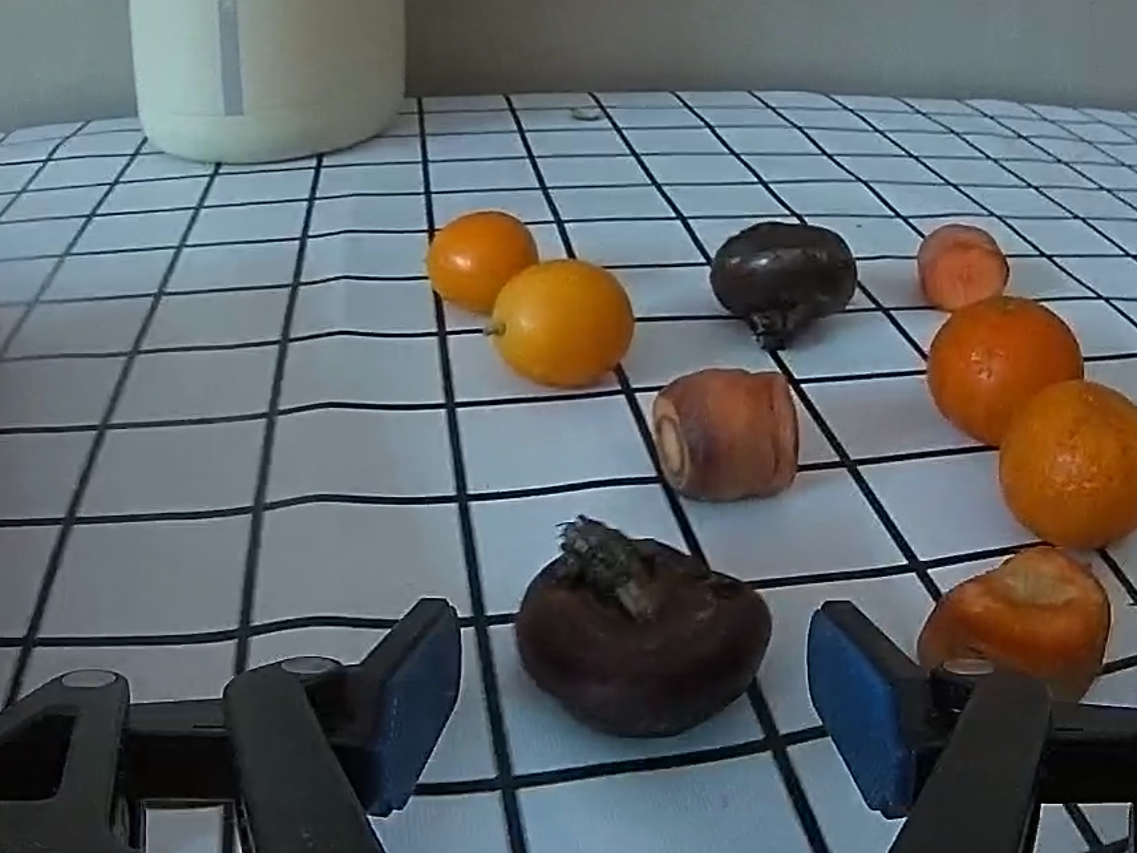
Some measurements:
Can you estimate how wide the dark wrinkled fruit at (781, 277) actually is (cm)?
About 4.0 cm across.
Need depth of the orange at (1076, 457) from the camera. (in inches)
About 8.0 in.
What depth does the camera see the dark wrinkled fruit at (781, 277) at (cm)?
I'd say 28.3 cm.
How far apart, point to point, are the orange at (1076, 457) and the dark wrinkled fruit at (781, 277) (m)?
Close to 0.108 m.
